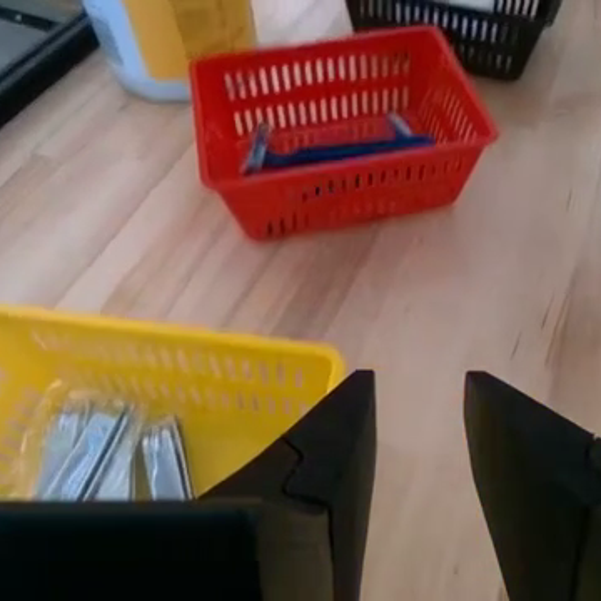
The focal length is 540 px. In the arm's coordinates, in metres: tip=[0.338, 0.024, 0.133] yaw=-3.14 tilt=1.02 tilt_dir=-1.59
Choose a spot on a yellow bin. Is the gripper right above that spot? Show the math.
Yellow bin: at (237, 383)
Where the gripper would land: (390, 563)
Offset right in the picture ≈ -0.064 m
Offset up in the picture ≈ 0.060 m
Picture right, in the arm's axes = (cos(yaw), sin(yaw)) = (cos(-3.14), sin(-3.14)) = (-1.000, -0.002)
Picture up, in the arm's axes = (-sin(yaw), cos(yaw)) = (0.002, -1.000)
Move = offset right × picture right + offset up × picture up = -0.064 × (-1.000, -0.002) + 0.060 × (0.002, -1.000) = (0.064, -0.060) m
New position = tip + move = (0.338, 0.024) + (0.064, -0.060) = (0.402, -0.036) m
Distance to move = √(0.064² + (-0.060)²) = 0.088 m
Lined up (within 0.02 m)? 0.088 ≥ 0.02, so no
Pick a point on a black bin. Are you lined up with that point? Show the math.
Black bin: at (493, 35)
Where the gripper would land: (390, 563)
Offset right in the picture ≈ 0.075 m
Offset up in the picture ≈ 0.325 m
Picture right, in the arm's axes = (cos(yaw), sin(yaw)) = (cos(-3.14), sin(-3.14)) = (-1.000, -0.002)
Picture up, in the arm's axes = (-sin(yaw), cos(yaw)) = (0.002, -1.000)
Move = offset right × picture right + offset up × picture up = 0.075 × (-1.000, -0.002) + 0.325 × (0.002, -1.000) = (-0.074, -0.325) m
New position = tip + move = (0.338, 0.024) + (-0.074, -0.325) = (0.264, -0.301) m
Distance to move = √((-0.074)² + (-0.325)²) = 0.333 m
Lined up (within 0.02 m)? 0.333 ≥ 0.02, so no
